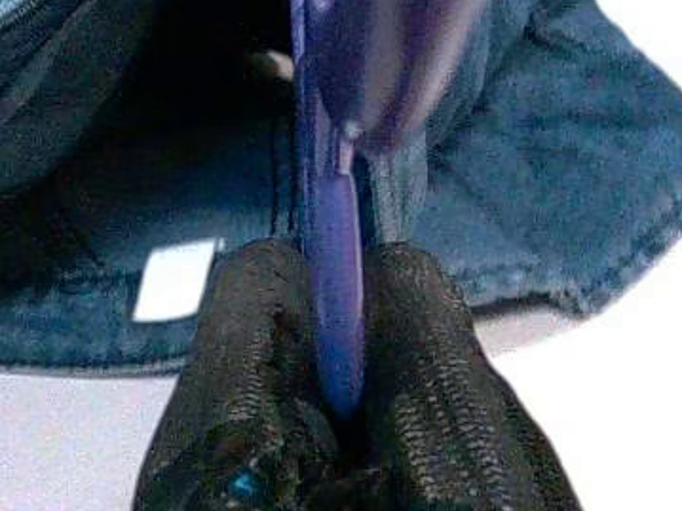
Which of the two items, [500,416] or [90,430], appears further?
[90,430]

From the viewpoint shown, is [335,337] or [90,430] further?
[90,430]

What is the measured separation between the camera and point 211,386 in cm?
6.5

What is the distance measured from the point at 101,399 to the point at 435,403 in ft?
0.500

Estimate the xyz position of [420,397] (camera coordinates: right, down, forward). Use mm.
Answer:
(6, 12, 65)

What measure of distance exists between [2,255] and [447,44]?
187 millimetres

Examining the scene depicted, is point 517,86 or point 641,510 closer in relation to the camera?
point 641,510

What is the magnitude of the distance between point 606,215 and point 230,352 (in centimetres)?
21.4

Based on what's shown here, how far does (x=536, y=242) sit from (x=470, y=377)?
0.192m

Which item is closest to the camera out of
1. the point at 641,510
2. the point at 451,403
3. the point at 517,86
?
the point at 451,403

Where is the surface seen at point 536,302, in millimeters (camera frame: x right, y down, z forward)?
(58, 14, 237)

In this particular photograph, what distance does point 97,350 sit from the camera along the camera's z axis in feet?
0.674

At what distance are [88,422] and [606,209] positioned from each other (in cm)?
17.6

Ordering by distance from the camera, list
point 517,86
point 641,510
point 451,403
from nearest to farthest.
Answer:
point 451,403, point 641,510, point 517,86

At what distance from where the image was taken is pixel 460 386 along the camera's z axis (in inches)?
2.60

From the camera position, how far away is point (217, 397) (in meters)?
0.064

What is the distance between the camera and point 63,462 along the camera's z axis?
0.183 metres

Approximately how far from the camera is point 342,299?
0.071 meters

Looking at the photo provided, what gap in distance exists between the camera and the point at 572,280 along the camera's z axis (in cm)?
24.0

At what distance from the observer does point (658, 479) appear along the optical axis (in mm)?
194

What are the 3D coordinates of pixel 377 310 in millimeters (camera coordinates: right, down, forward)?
(3, 5, 75)

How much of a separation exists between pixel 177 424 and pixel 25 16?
0.096m

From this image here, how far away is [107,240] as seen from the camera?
0.737 ft
